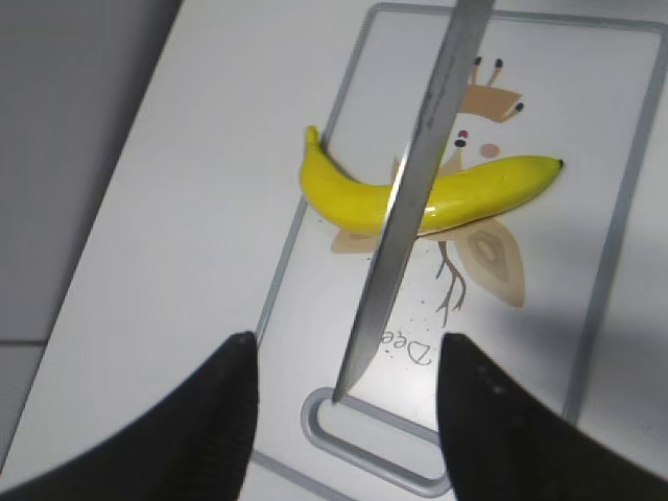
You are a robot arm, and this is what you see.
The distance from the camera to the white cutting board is 34.4 cm.
